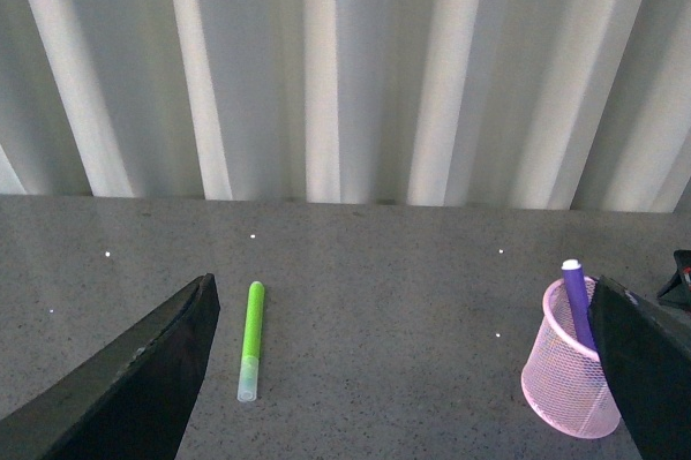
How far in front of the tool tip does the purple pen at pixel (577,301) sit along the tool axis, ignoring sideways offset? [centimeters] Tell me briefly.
Close to 20 cm.
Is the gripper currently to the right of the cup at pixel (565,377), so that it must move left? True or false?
false
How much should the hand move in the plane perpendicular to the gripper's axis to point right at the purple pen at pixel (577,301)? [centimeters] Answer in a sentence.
Correction is 17 cm to the right and 19 cm down.
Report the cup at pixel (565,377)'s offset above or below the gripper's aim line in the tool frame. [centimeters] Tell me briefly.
Roughly 22 cm down.
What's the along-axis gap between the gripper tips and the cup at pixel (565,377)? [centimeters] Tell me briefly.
About 16 cm, forward only.
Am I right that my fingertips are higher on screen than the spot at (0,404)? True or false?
True.
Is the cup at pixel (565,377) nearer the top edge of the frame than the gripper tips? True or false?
False.
